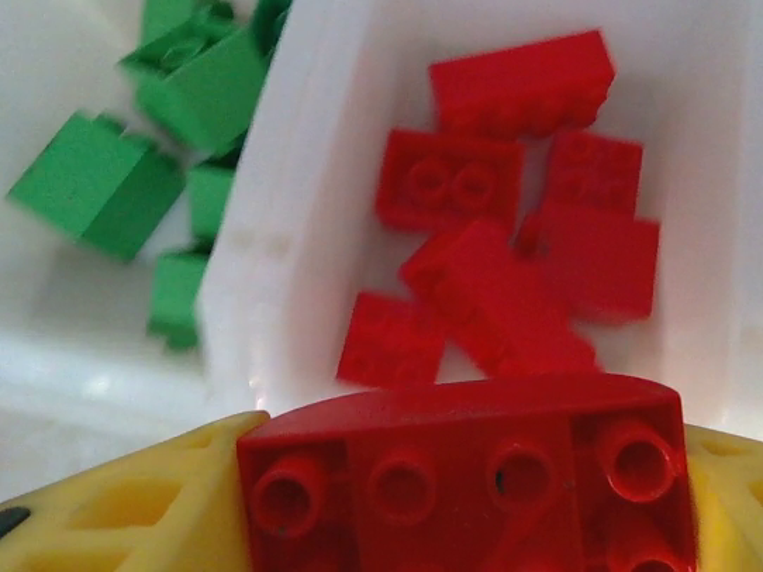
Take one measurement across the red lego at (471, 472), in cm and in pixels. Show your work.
Physical span: about 6.1 cm
Opposite edges: (240, 472), (687, 472)
Span in the image = 687 - 240 = 447 px
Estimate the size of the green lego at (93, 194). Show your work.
Physical span: about 3.9 cm
Opposite edges: (67, 234), (134, 135)
Span in the image = sqrt((134 - 67)^2 + (234 - 135)^2) = 120 px
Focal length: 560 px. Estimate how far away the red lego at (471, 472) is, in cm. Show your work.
Depth = focal length * physical span / span in the image = 560 * 6.1 / 447 = 7.6 cm
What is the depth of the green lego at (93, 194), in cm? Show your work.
Depth = focal length * physical span / span in the image = 560 * 3.9 / 120 = 18.2 cm
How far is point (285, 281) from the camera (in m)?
0.129
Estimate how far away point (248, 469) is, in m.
0.076
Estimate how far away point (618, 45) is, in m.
0.210
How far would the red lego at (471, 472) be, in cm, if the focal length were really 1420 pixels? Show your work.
Depth = focal length * physical span / span in the image = 1420 * 6.1 / 447 = 19.4 cm
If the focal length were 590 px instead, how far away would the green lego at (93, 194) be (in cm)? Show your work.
Depth = focal length * physical span / span in the image = 590 * 3.9 / 120 = 19.2 cm
